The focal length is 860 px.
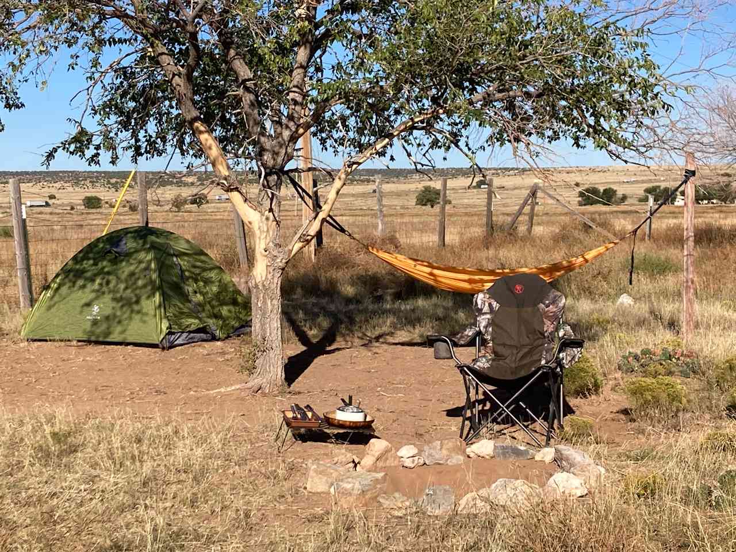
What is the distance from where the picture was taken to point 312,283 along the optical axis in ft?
36.8

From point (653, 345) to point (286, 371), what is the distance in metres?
3.21

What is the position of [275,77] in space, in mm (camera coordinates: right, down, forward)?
(-745, -1590, 6867)

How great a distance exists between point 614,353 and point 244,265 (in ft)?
17.1

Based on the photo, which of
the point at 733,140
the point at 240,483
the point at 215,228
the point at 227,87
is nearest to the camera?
the point at 240,483

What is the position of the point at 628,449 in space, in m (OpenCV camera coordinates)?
(1.50, 1.00, 4.94)

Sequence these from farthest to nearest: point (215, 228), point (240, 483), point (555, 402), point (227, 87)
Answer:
point (215, 228) → point (227, 87) → point (555, 402) → point (240, 483)

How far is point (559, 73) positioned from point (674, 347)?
2.63 m

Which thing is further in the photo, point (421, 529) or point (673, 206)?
point (673, 206)

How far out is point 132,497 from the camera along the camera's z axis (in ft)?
13.3

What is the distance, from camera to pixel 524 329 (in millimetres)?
5828

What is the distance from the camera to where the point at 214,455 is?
4719 mm

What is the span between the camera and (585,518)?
3461 millimetres

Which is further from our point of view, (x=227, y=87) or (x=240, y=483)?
(x=227, y=87)

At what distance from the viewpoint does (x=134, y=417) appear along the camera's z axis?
18.5 feet

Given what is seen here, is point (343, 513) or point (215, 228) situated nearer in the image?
point (343, 513)

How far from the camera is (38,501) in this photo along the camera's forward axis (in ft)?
13.2

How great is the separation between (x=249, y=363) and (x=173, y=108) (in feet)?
7.88

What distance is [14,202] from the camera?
30.5ft

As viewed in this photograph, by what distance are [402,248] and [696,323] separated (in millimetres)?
6018

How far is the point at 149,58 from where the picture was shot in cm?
713

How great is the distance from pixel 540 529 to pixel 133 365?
16.4 feet

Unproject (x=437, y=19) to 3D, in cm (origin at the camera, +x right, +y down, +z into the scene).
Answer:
(46, -170, 569)
